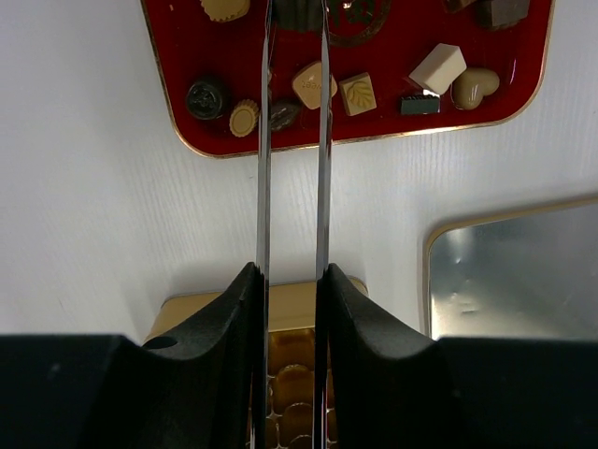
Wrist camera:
So is the spot at (566, 268) further from the camera than 55 centimeters, would you say?
A) Yes
B) No
B
So is the spot at (71, 82) further from the camera than 50 centimeters, would you say?
A) Yes
B) No
B
So is the red tray @ (177, 47) further from the camera than 10 centimeters, would you say?
A) No
B) Yes
B
So is the spot at (286, 172) further from the camera than 20 centimeters, would you say?
A) No
B) Yes
B
So is the spot at (124, 17) further from the camera than 12 centimeters, would you say?
A) Yes
B) No
A
